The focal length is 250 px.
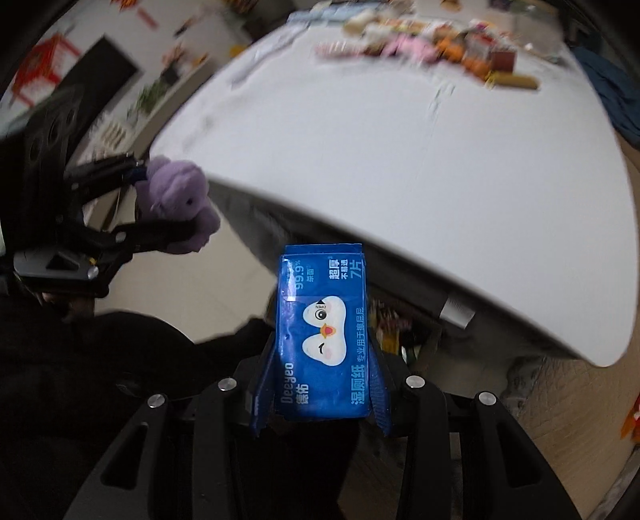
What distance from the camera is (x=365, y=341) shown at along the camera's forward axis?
0.10 meters

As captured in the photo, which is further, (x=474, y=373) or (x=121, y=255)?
(x=474, y=373)

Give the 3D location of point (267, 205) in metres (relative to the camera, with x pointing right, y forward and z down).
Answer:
(-0.056, 0.239, -0.074)

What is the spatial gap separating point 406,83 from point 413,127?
87mm

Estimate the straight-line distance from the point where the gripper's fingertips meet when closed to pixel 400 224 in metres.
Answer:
0.10

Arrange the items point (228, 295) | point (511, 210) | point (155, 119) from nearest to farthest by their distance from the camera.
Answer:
point (511, 210)
point (228, 295)
point (155, 119)

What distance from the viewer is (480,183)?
15.5 centimetres

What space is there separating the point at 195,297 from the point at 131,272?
82.1 centimetres

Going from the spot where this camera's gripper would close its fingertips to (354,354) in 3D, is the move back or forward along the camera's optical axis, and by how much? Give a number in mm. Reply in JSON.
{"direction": "back", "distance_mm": 35}

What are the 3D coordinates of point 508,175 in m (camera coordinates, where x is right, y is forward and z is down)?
(0.155, 0.148, -0.086)

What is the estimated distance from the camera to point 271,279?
101.9cm

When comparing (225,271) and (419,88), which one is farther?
(225,271)

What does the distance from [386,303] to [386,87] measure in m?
0.55

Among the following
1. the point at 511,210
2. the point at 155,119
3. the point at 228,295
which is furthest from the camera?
the point at 155,119

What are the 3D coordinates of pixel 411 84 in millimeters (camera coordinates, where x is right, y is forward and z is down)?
(102, 202, -221)

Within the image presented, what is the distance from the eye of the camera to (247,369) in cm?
8.5

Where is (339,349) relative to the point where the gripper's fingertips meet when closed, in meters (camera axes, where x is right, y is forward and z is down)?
(0.006, -0.034, -0.008)

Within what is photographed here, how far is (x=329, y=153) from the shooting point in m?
0.20

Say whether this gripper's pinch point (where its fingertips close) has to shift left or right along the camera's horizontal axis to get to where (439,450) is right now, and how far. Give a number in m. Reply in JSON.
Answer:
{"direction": "right", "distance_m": 0.029}

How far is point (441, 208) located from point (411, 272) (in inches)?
2.38

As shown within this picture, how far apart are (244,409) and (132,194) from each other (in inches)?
99.71

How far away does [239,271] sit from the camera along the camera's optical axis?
1.08 meters

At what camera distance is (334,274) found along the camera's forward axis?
105 mm

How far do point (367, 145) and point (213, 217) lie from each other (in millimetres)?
147

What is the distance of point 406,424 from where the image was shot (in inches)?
2.41

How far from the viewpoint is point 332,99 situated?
0.747 feet

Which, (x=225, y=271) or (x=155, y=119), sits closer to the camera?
(x=225, y=271)
